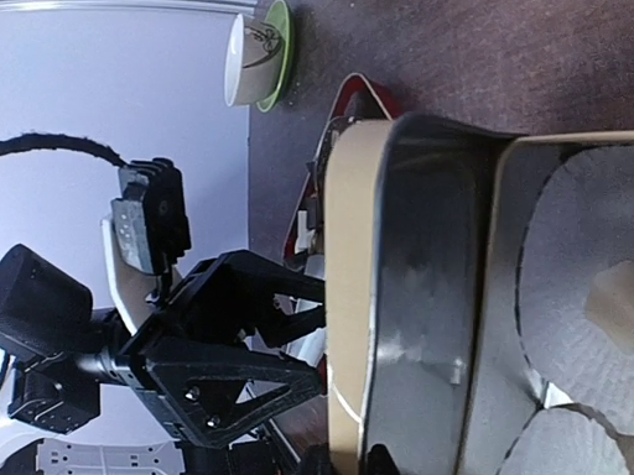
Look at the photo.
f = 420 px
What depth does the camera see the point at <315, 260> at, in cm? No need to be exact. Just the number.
32
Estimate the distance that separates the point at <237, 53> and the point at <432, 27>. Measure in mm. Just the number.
314
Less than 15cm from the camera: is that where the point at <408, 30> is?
No.
